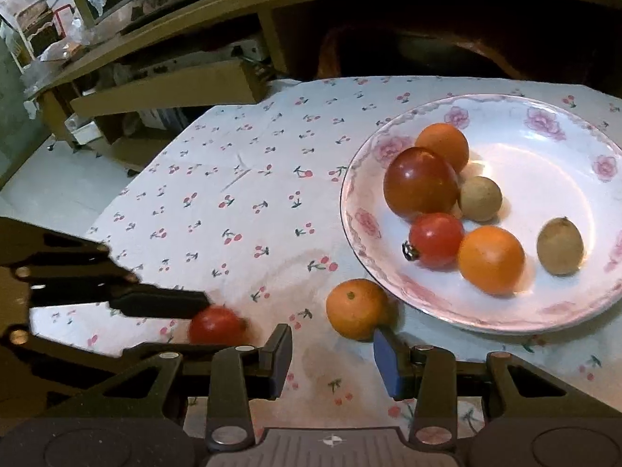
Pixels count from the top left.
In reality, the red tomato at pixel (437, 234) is 2.6 cm wide.
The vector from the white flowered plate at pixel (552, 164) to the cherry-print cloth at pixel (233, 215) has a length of 23.7 cm.
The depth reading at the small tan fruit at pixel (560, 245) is 14.4 cm.
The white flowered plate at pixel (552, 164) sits 19.7 cm from the camera.
